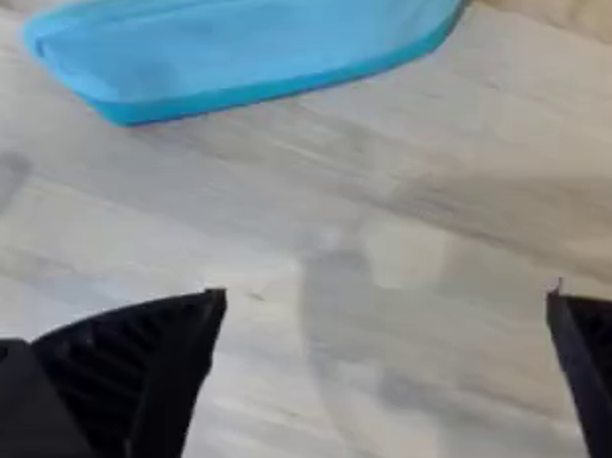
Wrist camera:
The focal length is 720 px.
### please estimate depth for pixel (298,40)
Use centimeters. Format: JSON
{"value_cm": 37.2}

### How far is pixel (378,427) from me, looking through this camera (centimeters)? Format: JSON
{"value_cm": 44.0}

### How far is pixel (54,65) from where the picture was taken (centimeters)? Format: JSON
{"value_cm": 39.8}

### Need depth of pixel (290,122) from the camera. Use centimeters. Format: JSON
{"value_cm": 44.2}

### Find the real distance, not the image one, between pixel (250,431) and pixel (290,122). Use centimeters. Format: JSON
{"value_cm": 19.2}

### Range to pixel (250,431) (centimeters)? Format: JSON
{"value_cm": 45.0}

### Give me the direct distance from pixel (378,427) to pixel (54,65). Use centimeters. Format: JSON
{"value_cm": 27.7}

